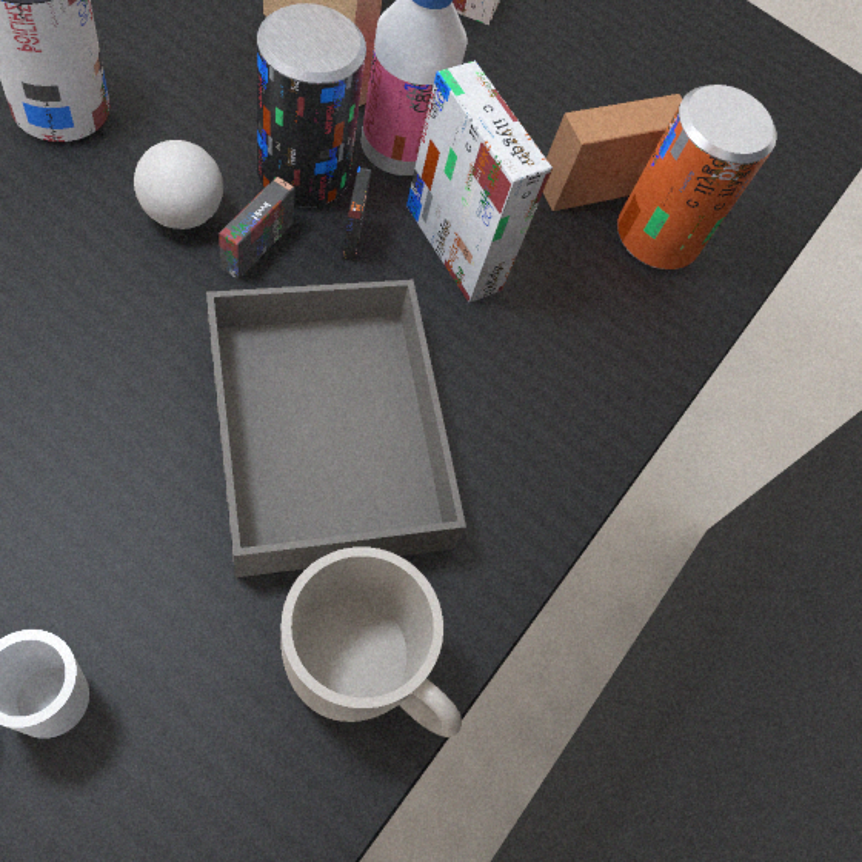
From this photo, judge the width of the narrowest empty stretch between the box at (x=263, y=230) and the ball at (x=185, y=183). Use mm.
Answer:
21 mm
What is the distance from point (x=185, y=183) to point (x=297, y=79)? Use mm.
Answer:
100 mm
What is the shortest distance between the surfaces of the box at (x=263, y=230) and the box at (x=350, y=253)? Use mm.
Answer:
39 mm
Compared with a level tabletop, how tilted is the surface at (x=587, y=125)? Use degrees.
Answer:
0°
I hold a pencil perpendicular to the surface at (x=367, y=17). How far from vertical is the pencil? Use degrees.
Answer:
90°
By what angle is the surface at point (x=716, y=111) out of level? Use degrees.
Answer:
0°
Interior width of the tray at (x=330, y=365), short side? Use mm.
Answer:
122 mm
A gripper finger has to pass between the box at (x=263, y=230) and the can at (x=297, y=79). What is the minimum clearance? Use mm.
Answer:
9 mm
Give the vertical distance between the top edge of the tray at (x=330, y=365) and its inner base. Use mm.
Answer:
36 mm
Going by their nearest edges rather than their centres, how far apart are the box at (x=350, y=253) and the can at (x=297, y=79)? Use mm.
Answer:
18 mm
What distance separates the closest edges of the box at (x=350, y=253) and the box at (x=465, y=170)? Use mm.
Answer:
36 mm
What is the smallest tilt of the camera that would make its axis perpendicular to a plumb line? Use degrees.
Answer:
62°
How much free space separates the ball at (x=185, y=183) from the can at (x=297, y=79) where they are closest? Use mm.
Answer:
31 mm
